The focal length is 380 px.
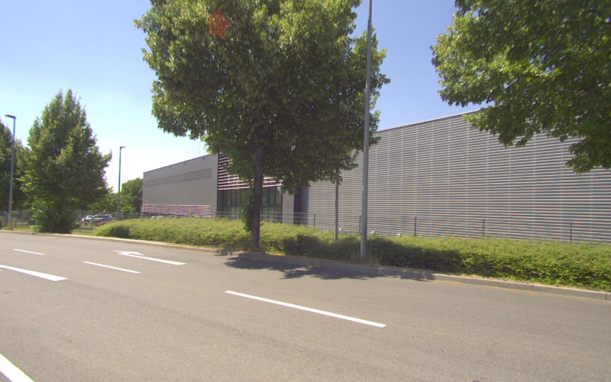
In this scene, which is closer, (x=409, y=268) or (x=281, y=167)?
(x=409, y=268)

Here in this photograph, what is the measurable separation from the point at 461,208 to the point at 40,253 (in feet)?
70.7

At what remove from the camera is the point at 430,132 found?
25.9 meters

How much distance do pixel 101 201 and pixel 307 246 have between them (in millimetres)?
17225

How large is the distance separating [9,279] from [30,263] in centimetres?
303

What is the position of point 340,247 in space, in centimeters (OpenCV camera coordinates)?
(132, 211, 1466)

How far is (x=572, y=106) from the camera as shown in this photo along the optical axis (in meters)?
8.00

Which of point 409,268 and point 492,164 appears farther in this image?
point 492,164

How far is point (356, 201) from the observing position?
3121cm

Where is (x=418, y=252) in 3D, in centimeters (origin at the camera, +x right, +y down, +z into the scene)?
(370, 199, 1269)

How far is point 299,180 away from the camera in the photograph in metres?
15.3

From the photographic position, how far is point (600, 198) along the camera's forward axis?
1819 cm

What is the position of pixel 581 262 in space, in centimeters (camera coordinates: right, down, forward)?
(707, 179, 1005)

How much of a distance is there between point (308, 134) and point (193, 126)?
195 inches

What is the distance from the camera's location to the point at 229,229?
62.5 feet

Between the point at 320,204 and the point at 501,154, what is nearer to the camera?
the point at 501,154

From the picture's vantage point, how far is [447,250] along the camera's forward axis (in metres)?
12.3

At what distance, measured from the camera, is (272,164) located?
50.2ft

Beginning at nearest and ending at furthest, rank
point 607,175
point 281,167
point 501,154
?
point 281,167
point 607,175
point 501,154

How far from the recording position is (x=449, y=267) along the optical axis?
477 inches

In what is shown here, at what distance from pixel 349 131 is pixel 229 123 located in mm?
4431

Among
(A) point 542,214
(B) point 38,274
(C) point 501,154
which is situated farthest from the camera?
(C) point 501,154

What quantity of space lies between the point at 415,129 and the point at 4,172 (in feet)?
113
